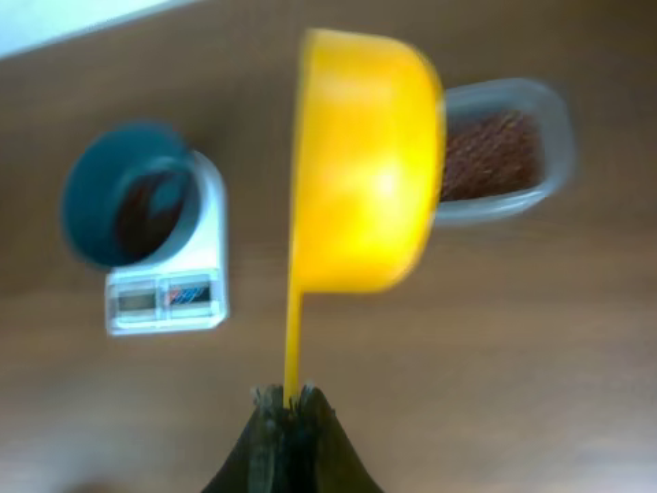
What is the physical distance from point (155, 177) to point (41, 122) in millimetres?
300

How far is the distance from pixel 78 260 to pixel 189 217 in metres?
0.26

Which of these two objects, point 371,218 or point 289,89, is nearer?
point 371,218

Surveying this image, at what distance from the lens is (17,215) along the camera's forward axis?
2.113 ft

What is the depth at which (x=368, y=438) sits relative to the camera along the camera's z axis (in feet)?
1.46

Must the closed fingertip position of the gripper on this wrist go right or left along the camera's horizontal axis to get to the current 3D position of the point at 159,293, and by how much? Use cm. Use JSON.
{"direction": "left", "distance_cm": 19.8}

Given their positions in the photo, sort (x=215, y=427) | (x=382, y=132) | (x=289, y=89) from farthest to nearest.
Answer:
(x=289, y=89) > (x=215, y=427) > (x=382, y=132)

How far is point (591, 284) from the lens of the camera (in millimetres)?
421

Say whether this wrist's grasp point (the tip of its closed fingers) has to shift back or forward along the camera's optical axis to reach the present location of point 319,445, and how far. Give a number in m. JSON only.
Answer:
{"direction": "back", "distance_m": 0.028}

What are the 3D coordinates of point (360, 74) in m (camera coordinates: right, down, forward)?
(0.007, -0.036, 0.093)

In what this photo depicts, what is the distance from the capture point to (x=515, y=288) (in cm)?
43.7

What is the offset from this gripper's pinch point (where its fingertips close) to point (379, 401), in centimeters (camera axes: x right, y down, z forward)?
(5.7, 12.1, 35.5)

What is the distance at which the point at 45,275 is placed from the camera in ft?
1.98

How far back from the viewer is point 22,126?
2.231 ft

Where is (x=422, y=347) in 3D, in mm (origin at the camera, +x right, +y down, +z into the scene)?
(92, 100, 449)

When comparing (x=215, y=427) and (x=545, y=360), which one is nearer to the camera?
(x=545, y=360)

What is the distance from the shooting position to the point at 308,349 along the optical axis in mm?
480

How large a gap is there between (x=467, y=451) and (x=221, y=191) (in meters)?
0.38

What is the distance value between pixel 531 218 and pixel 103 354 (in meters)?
0.53

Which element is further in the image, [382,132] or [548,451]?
[548,451]

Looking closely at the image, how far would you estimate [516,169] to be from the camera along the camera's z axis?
0.41 m

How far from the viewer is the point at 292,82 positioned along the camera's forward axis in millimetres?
555

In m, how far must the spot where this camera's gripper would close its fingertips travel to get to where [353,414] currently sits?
0.39

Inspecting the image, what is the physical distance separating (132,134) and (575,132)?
0.47m

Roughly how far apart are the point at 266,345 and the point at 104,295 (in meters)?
0.24

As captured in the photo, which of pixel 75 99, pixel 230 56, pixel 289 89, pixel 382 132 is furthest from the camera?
pixel 75 99

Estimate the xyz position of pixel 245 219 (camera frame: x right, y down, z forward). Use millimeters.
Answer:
(-101, -32, 533)
